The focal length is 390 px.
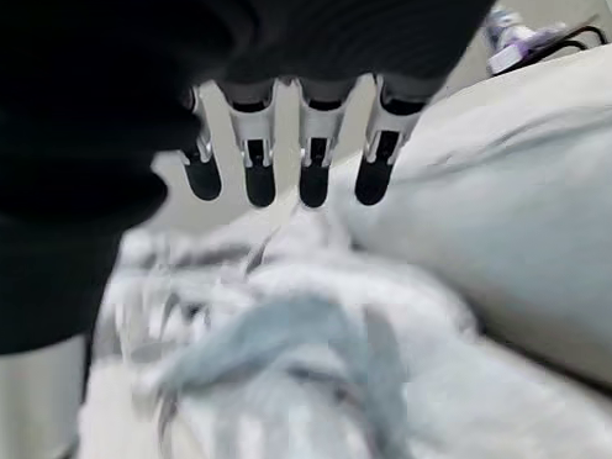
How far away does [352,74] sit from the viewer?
0.080 meters

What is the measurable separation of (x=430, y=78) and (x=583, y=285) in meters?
0.136

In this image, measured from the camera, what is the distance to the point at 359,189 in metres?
0.160

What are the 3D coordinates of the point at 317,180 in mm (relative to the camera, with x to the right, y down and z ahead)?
(5, -21, 171)

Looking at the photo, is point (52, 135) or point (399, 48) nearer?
point (52, 135)

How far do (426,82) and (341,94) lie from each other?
4.4 cm

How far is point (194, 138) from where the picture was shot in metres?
0.063

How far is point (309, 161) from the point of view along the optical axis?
0.164 m

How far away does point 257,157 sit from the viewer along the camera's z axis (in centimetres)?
16.2

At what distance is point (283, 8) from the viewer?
6.1 cm

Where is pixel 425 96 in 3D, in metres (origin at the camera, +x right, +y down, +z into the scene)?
(0.028, -0.031, 0.100)

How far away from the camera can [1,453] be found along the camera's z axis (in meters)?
0.054

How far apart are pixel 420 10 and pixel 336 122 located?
7.7cm

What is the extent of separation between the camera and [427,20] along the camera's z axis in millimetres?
71

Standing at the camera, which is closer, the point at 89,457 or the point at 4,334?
the point at 4,334

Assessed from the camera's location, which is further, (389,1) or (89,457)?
(89,457)

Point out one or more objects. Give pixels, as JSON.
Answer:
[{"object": "grey cloth", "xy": [300, 368]}]

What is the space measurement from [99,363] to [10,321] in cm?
30.0
